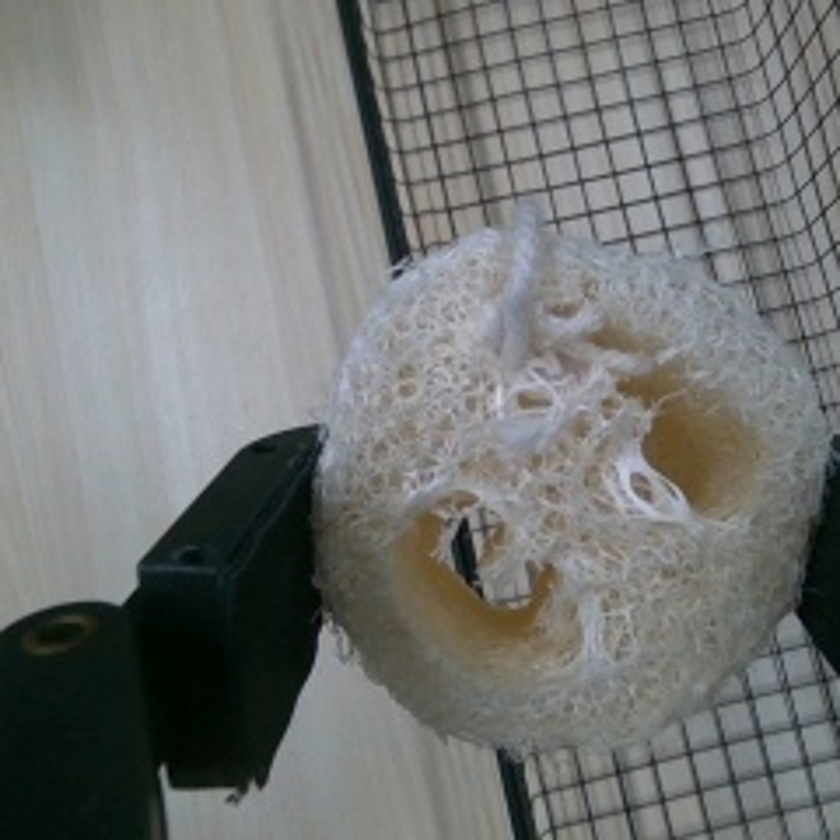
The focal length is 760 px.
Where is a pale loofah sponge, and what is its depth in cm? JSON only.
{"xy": [575, 400], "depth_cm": 7.0}
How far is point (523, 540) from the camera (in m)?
0.07
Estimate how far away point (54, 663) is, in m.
0.06
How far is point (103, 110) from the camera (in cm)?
29.3
